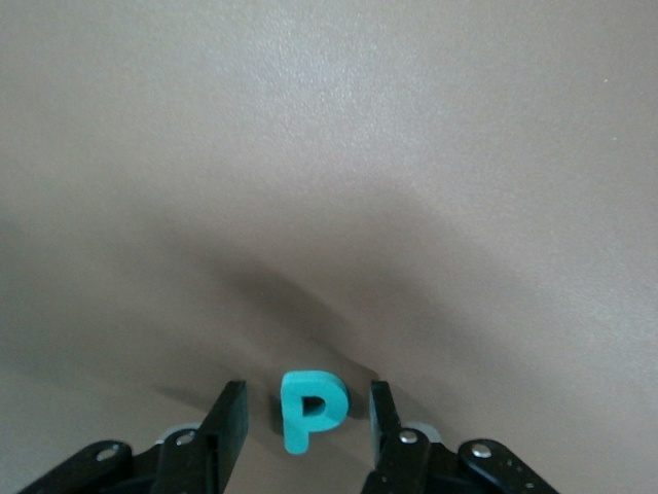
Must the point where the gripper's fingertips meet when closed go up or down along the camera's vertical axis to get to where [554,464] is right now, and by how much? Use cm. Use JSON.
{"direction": "down", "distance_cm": 2.6}

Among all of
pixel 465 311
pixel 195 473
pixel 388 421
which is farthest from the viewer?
pixel 465 311

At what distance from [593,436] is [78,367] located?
20.9cm

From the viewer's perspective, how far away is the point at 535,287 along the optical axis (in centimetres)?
14.8

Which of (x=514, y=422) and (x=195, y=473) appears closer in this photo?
(x=195, y=473)

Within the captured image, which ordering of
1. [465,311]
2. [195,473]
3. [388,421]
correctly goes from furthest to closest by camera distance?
[465,311]
[388,421]
[195,473]

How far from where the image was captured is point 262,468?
16.4 cm

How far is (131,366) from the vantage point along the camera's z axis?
0.510 ft

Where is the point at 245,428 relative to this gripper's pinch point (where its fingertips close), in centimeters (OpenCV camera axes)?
(-2.4, 0.8, -0.6)

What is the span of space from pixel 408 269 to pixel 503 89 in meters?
0.070

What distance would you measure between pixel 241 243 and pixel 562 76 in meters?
0.125

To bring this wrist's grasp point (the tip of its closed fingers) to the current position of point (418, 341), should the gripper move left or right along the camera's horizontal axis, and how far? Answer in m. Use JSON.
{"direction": "right", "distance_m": 0.044}

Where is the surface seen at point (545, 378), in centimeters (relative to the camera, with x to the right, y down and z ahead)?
(8.4, 5.0, 15.6)

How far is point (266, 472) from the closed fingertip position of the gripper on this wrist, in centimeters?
3.4

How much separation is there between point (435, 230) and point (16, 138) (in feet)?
0.496

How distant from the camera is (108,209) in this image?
0.470 ft

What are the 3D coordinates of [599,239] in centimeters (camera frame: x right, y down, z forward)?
(9.8, -0.4, 14.5)

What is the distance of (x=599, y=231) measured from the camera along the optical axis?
5.67 inches

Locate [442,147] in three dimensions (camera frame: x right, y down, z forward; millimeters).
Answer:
(38, -36, 138)

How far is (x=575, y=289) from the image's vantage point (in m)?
0.149

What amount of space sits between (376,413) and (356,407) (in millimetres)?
27

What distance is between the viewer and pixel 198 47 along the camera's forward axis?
0.132m

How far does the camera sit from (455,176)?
0.460ft

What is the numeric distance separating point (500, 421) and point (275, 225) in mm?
119

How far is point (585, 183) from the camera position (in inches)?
5.54

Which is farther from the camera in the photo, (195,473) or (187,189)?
(187,189)
